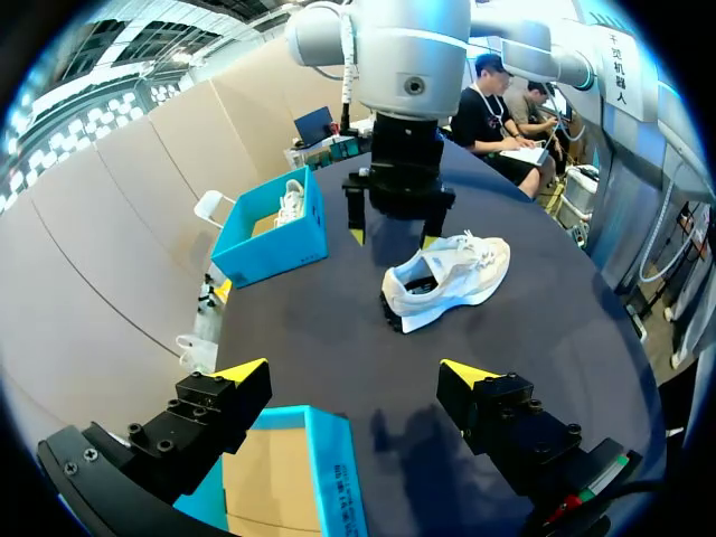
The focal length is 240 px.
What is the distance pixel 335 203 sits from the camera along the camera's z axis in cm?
81.0

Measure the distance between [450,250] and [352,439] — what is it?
1.198 ft

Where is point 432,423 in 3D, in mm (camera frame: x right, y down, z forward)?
(121, 235, 305)

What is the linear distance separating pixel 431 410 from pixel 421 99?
15.84 inches

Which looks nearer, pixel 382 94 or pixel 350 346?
pixel 382 94

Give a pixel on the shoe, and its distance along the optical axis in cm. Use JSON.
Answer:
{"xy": [448, 281], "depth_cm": 36.5}

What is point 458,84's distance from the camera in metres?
0.135

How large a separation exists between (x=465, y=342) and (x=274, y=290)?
0.479 meters

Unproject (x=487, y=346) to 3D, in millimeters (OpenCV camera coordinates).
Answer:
(232, 127, 357)

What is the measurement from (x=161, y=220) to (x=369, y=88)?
88.23 inches

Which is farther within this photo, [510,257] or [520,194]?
[520,194]

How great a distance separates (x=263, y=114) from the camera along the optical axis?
6.596 feet

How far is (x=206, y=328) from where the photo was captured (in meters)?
1.748

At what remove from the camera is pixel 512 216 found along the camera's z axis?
531 mm

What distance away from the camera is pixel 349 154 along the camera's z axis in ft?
5.923

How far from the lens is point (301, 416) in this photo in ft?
0.876

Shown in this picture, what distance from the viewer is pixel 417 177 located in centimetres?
20.3

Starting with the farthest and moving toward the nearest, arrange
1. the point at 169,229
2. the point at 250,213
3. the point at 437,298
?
the point at 169,229 > the point at 250,213 > the point at 437,298
